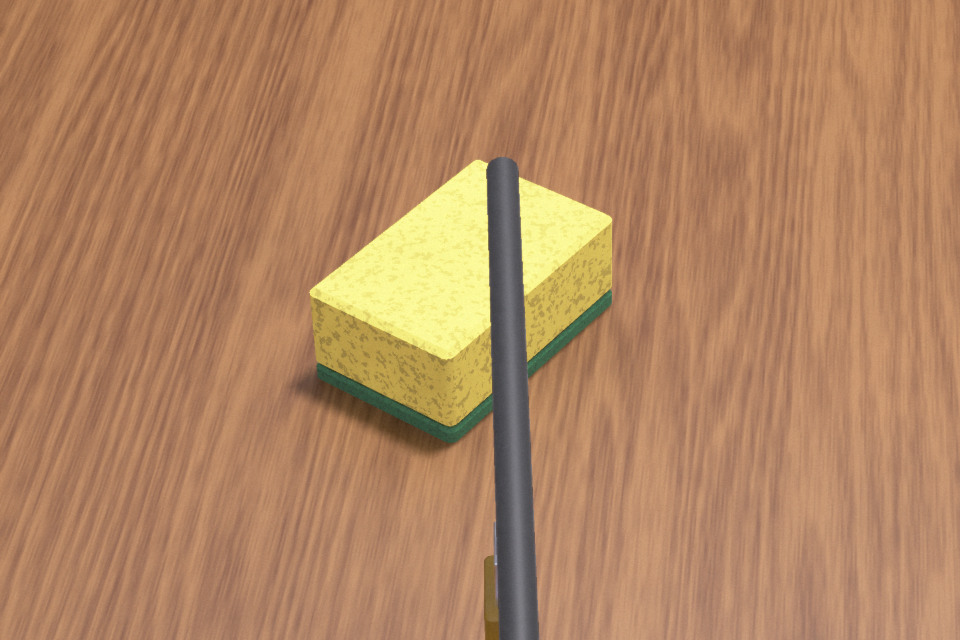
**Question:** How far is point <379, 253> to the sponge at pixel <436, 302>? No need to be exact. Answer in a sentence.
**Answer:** The sponge at pixel <436, 302> lies at a distance from point <379, 253> of about 3 cm.

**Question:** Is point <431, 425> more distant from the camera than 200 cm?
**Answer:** No

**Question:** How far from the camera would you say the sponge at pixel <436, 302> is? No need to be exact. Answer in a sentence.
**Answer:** The camera sees the sponge at pixel <436, 302> at a depth of 79 cm.

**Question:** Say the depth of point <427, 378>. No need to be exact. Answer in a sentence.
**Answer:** The z-distance from the camera to point <427, 378> is 79 cm.

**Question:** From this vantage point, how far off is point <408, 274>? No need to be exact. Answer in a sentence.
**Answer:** From the viewpoint of this photo, point <408, 274> is 81 cm away.

